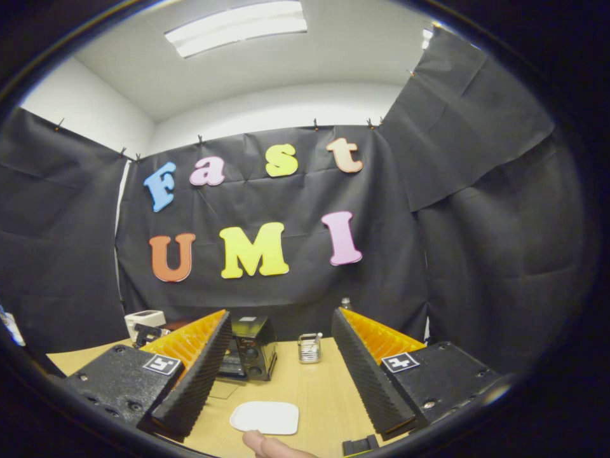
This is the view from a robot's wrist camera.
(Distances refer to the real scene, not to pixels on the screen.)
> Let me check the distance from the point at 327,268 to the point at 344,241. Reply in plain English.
That's roughly 0.175 m.
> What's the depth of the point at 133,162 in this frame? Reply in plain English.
Estimated at 1.155 m.
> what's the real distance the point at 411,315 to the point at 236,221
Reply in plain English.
They're about 1.108 m apart.
